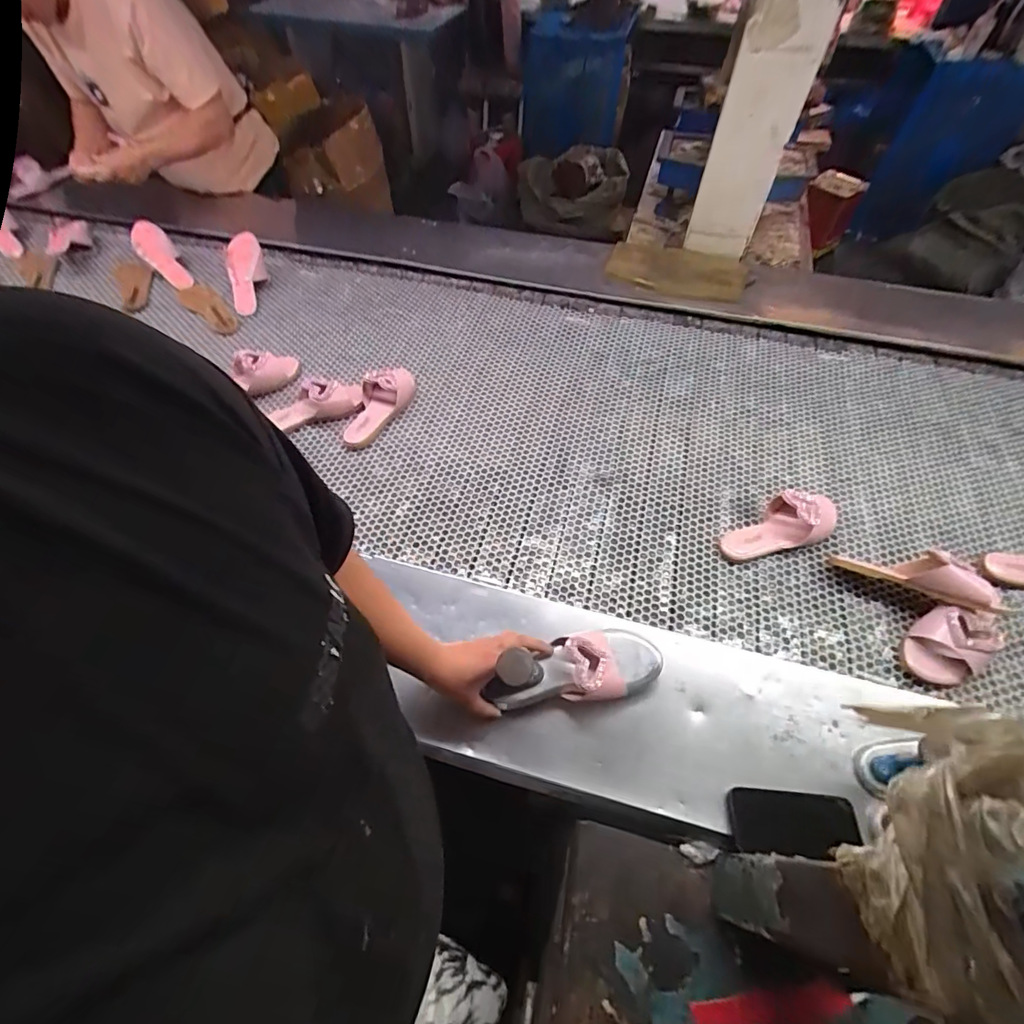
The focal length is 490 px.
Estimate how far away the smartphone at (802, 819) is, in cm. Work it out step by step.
Edge pixels: (727, 818), (859, 830)
Actual size across the view ~ 16.2 cm
Size in pixels = sqrt((859 - 727)**2 + (830 - 818)**2) = 133 px
Distance = focal length * actual size / size in pixels = 490 * 16.2 / 133 = 59.7 cm
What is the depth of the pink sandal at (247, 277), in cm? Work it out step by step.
Edge pixels: (239, 233), (255, 313)
Actual size across the view ~ 20.5 cm
Size in pixels = sqrt((255 - 239)**2 + (313 - 233)**2) = 82 px
Distance = focal length * actual size / size in pixels = 490 * 20.5 / 82 = 122.5 cm
